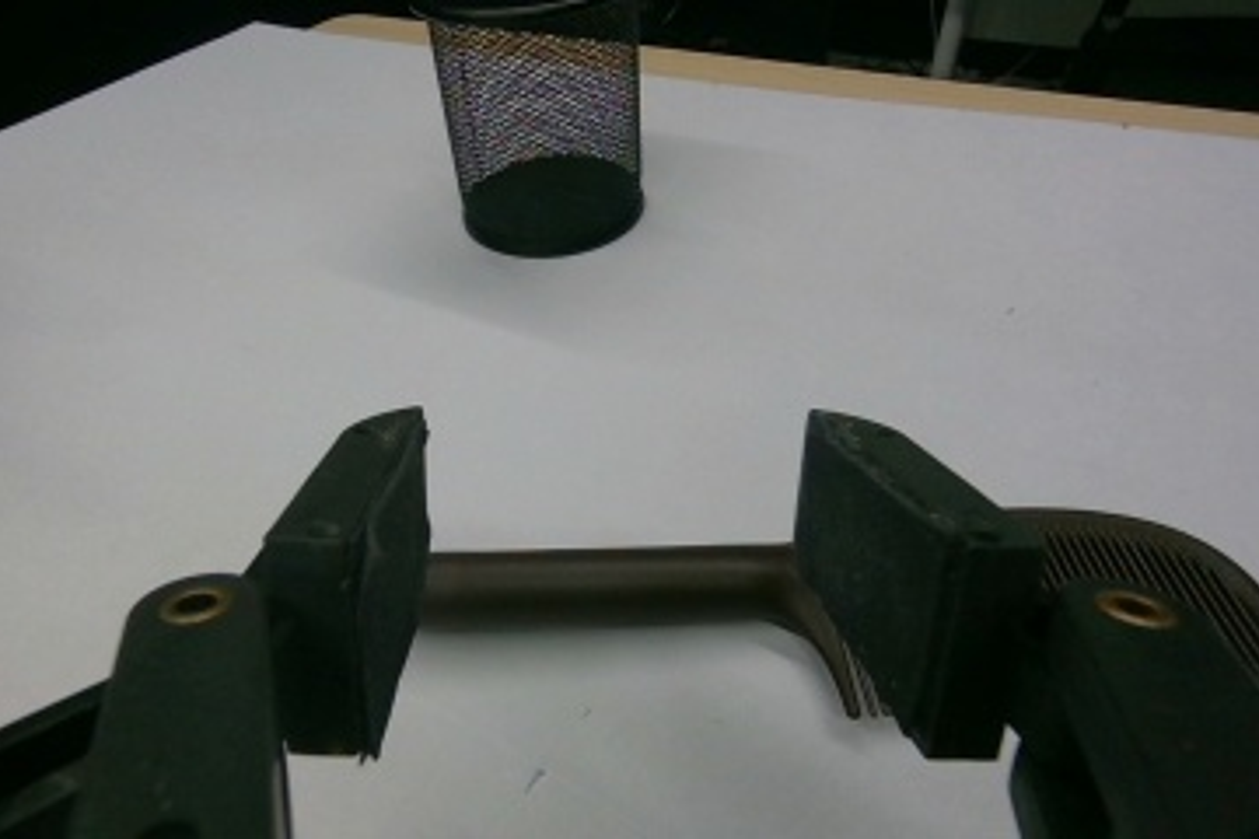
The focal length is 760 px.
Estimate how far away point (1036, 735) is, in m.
0.067
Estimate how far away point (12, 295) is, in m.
0.343
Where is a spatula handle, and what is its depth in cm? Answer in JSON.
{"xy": [596, 582], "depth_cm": 18.6}
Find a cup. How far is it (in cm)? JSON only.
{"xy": [543, 131], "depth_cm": 28.6}
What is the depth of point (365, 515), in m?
0.074
